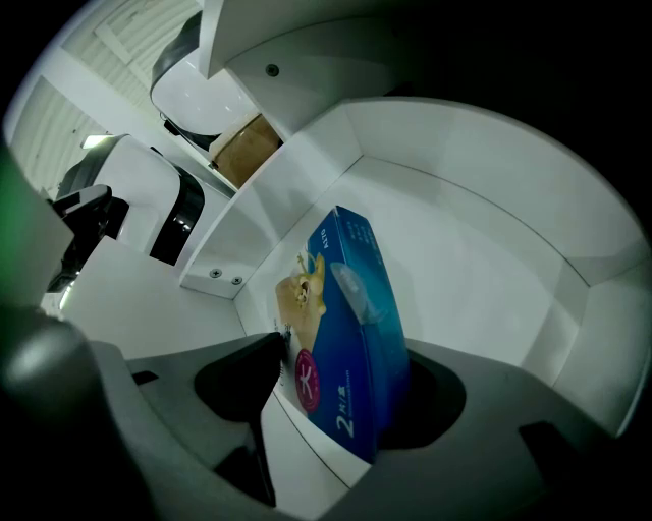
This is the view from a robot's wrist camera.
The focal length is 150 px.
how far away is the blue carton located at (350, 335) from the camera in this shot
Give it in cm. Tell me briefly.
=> The z-distance from the camera to the blue carton located at (350, 335) is 5.2 cm.
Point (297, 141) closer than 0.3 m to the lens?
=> yes
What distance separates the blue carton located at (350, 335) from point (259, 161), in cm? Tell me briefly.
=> The distance from the blue carton located at (350, 335) to point (259, 161) is 30.0 cm.
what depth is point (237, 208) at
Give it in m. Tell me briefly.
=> Point (237, 208) is at a depth of 0.145 m.
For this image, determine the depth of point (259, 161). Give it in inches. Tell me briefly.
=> The z-distance from the camera to point (259, 161) is 9.2 in.
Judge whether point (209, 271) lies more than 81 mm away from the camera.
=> yes
